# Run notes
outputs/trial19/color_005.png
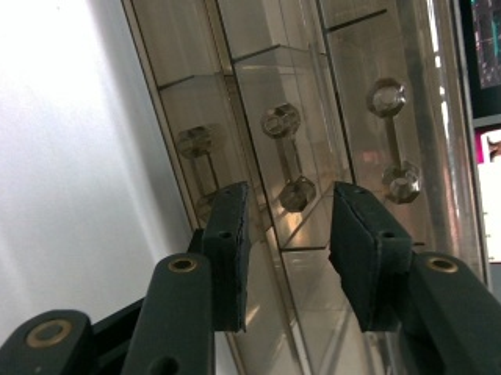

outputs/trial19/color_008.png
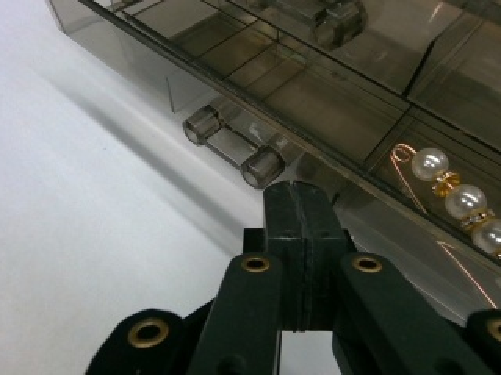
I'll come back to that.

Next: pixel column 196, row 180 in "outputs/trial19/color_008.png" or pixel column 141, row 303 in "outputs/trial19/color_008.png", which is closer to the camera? Pixel column 141, row 303 in "outputs/trial19/color_008.png"
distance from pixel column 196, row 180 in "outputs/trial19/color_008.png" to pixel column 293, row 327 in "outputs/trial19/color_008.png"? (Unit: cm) 10.0cm
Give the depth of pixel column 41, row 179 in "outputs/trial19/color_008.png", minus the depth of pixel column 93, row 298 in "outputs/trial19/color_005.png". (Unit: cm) 5.9cm
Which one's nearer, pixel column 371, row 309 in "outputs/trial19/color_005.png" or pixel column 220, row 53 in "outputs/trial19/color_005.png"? Pixel column 371, row 309 in "outputs/trial19/color_005.png"
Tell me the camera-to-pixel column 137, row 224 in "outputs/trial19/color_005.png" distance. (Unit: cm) 12.3cm
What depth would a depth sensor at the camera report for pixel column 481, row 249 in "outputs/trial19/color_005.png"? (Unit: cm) 8.2cm
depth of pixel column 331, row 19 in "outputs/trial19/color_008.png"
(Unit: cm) 8.5cm
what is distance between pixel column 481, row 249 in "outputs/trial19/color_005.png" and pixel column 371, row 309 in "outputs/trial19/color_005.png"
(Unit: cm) 3.4cm
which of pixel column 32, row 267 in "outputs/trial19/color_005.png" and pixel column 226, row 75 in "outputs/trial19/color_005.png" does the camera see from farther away Pixel column 226, row 75 in "outputs/trial19/color_005.png"
